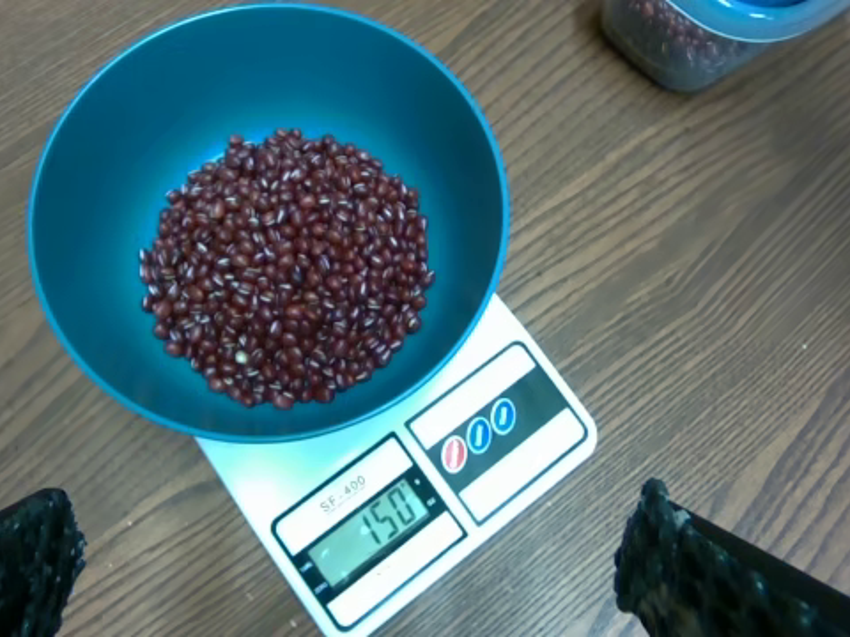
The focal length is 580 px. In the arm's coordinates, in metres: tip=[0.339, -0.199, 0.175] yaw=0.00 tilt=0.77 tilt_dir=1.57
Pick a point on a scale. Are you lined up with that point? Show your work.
Scale: at (370, 501)
Where the gripper would land if lowered straight down: (354, 513)
Gap right in the picture ≈ 0.007 m
Gap up in the picture ≈ 0.005 m
Picture right, in the arm's axes = (cos(yaw), sin(yaw)) = (cos(0.00), sin(0.00)) = (1.000, 0.000)
Picture up, in the arm's axes = (-sin(yaw), cos(yaw)) = (0.000, 1.000)
Move = gap right · picture right + gap up · picture up = 0.007 · (1.000, 0.000) + 0.005 · (0.000, 1.000) = (0.007, 0.005) m
Goal = tip + move = (0.339, -0.199) + (0.007, 0.005) = (0.346, -0.194) m
Distance to move = √(0.007² + 0.005²) = 0.009 m
Lined up (within 0.02 m)? 0.009 < 0.02, so yes
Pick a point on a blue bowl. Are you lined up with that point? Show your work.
Blue bowl: at (254, 69)
Where the gripper would land if lowered straight down: (354, 513)
Gap right in the picture ≈ -0.045 m
Gap up in the picture ≈ 0.180 m
Picture right, in the arm's axes = (cos(yaw), sin(yaw)) = (cos(0.00), sin(0.00)) = (1.000, 0.000)
Picture up, in the arm's axes = (-sin(yaw), cos(yaw)) = (0.000, 1.000)
Move = gap right · picture right + gap up · picture up = -0.045 · (1.000, 0.000) + 0.180 · (0.000, 1.000) = (-0.045, 0.180) m
Goal = tip + move = (0.339, -0.199) + (-0.045, 0.180) = (0.294, -0.019) m
Distance to move = √((-0.045)² + 0.180²) = 0.186 m
Lined up (within 0.02 m)? 0.186 ≥ 0.02, so no
